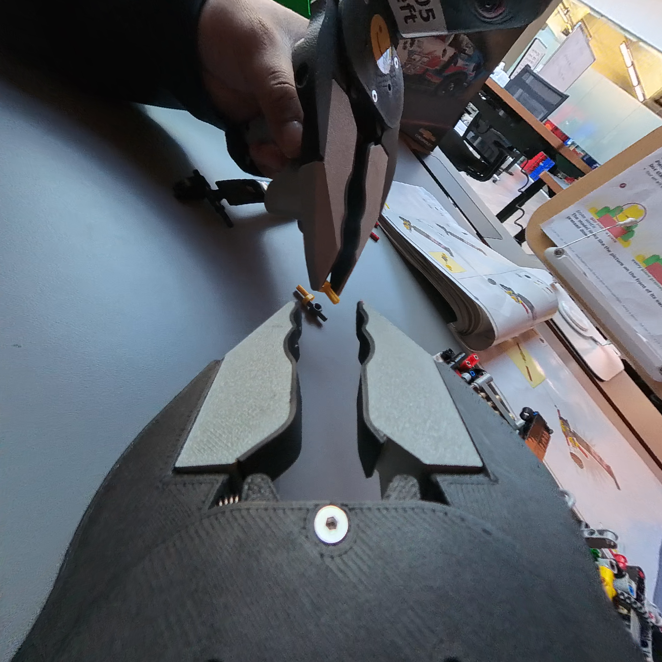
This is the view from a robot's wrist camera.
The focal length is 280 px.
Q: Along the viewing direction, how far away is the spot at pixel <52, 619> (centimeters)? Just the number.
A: 4.2
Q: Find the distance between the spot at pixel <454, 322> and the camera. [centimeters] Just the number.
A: 30.1
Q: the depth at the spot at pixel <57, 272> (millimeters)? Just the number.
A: 148
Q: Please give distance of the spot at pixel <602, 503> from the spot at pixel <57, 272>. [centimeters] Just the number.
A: 45.9
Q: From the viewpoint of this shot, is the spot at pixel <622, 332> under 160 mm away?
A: no
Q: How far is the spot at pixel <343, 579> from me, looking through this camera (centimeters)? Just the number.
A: 4.3
